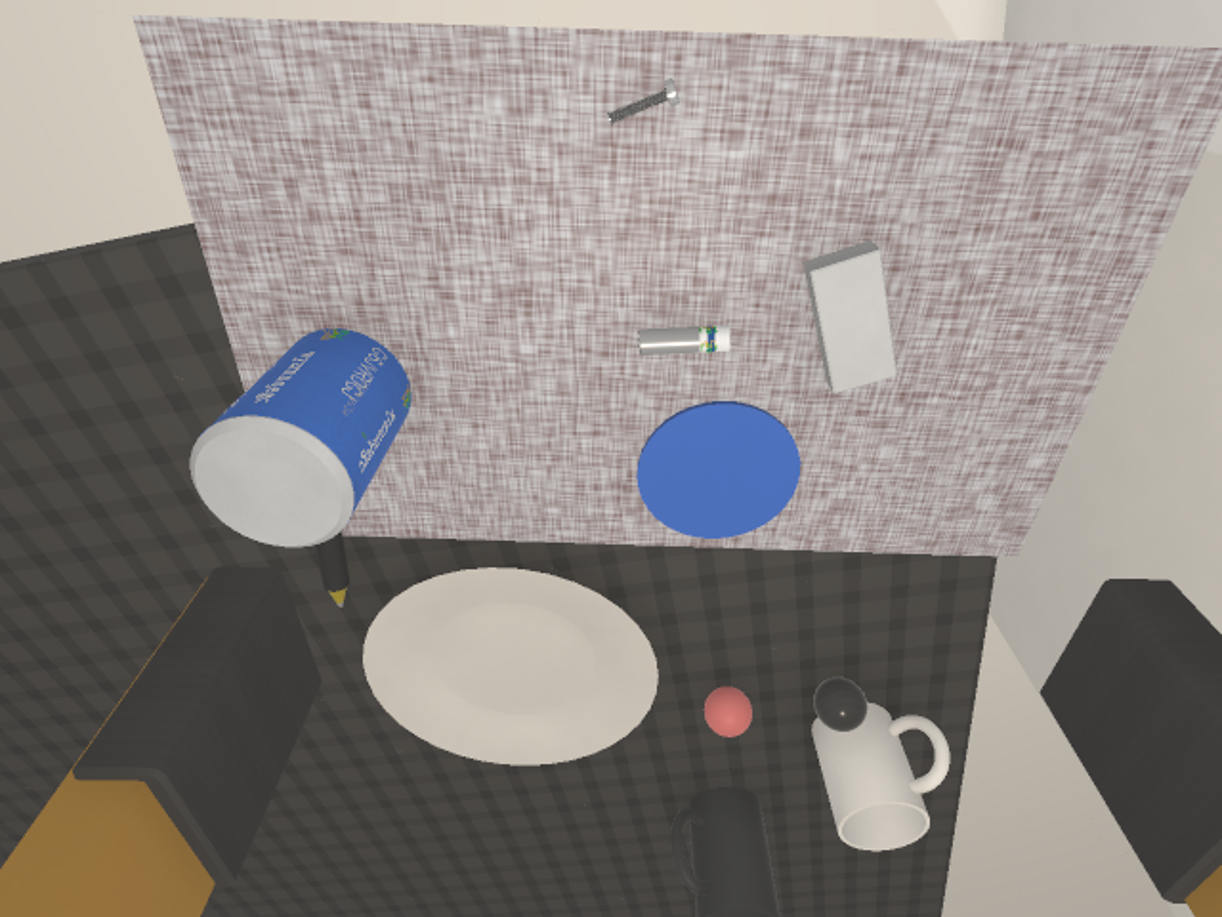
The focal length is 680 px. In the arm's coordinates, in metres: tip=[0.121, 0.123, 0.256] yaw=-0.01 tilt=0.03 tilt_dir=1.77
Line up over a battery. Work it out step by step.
Battery: pixel (684, 341)
Going straight down, the gripper lands at: (642, 193)
Error right in the picture ≈ 0.025 m
Error up in the picture ≈ -0.074 m
Picture right, in the arm's axes = (cos(yaw), sin(yaw)) = (cos(-0.01), sin(-0.01)) = (1.000, -0.010)
Picture up, in the arm's axes = (-sin(yaw), cos(yaw)) = (0.010, 1.000)
Move = error right * picture right + error up * picture up = 0.025 * (1.000, -0.010) + (-0.074) * (0.010, 1.000) = (0.024, -0.074) m
New position = tip + move = (0.121, 0.123) + (0.024, -0.074) = (0.145, 0.049) m
Length of the move = sqrt(0.024^2 + (-0.074)^2) = 0.078 m
Lined up before moving (within 0.02 m)? 0.078 >= 0.02, so no
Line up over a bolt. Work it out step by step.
Bolt: pixel (648, 102)
Going straight down, the gripper lands at: (642, 193)
Error right in the picture ≈ 0.001 m
Error up in the picture ≈ 0.041 m
Picture right, in the arm's axes = (cos(yaw), sin(yaw)) = (cos(-0.01), sin(-0.01)) = (1.000, -0.010)
Picture up, in the arm's axes = (-sin(yaw), cos(yaw)) = (0.010, 1.000)
Move = error right * picture right + error up * picture up = 0.001 * (1.000, -0.010) + 0.041 * (0.010, 1.000) = (0.001, 0.041) m
New position = tip + move = (0.121, 0.123) + (0.001, 0.041) = (0.122, 0.164) m
Length of the move = sqrt(0.001^2 + 0.041^2) = 0.041 m
Lined up before moving (within 0.02 m)? 0.041 >= 0.02, so no
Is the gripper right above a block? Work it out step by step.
Block: pixel (852, 316)
Going straight down, the gripper lands at: (642, 193)
Error right in the picture ≈ 0.112 m
Error up in the picture ≈ -0.057 m
Picture right, in the arm's axes = (cos(yaw), sin(yaw)) = (cos(-0.01), sin(-0.01)) = (1.000, -0.010)
Picture up, in the arm's axes = (-sin(yaw), cos(yaw)) = (0.010, 1.000)
Move = error right * picture right + error up * picture up = 0.112 * (1.000, -0.010) + (-0.057) * (0.010, 1.000) = (0.111, -0.058) m
New position = tip + move = (0.121, 0.123) + (0.111, -0.058) = (0.232, 0.065) m
Length of the move = sqrt(0.111^2 + (-0.058)^2) = 0.125 m
Lined up (within 0.02 m)? 0.125 >= 0.02, so no
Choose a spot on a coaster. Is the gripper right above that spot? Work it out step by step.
Coaster: pixel (718, 469)
Going straight down, the gripper lands at: (642, 193)
Error right in the picture ≈ 0.054 m
Error up in the picture ≈ -0.164 m
Picture right, in the arm's axes = (cos(yaw), sin(yaw)) = (cos(-0.01), sin(-0.01)) = (1.000, -0.010)
Picture up, in the arm's axes = (-sin(yaw), cos(yaw)) = (0.010, 1.000)
Move = error right * picture right + error up * picture up = 0.054 * (1.000, -0.010) + (-0.164) * (0.010, 1.000) = (0.052, -0.165) m
New position = tip + move = (0.121, 0.123) + (0.052, -0.165) = (0.173, -0.042) m
Length of the move = sqrt(0.052^2 + (-0.165)^2) = 0.173 m
Lined up (within 0.02 m)? 0.173 >= 0.02, so no
